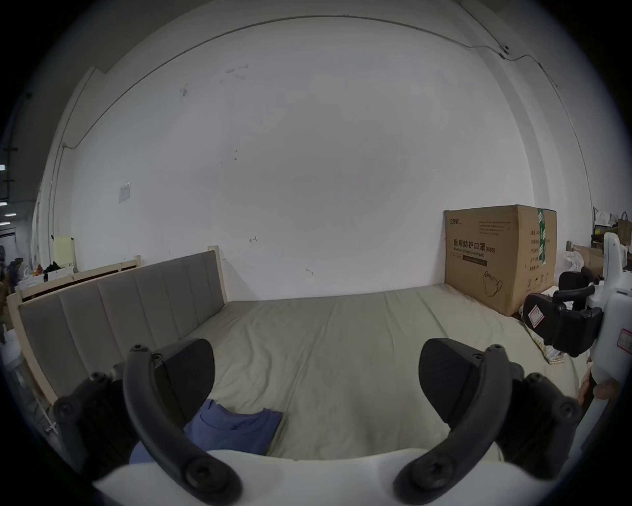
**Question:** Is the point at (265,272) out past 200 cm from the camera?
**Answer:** No

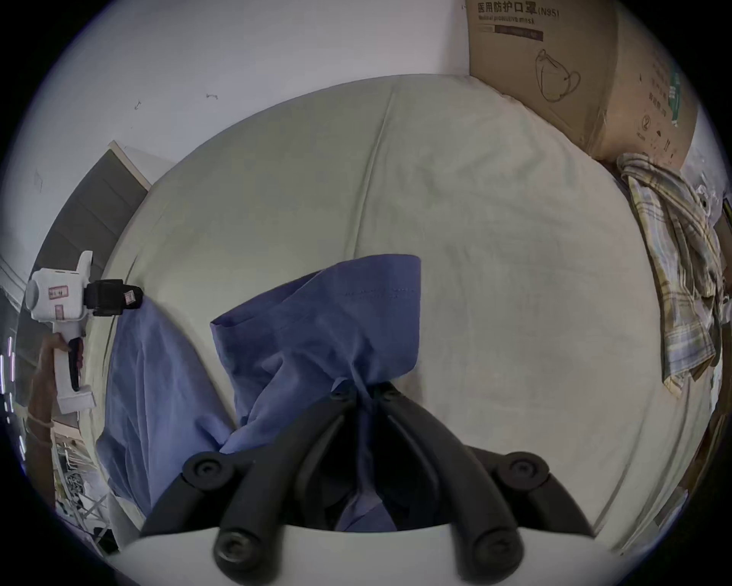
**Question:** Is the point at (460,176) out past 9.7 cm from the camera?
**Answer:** Yes

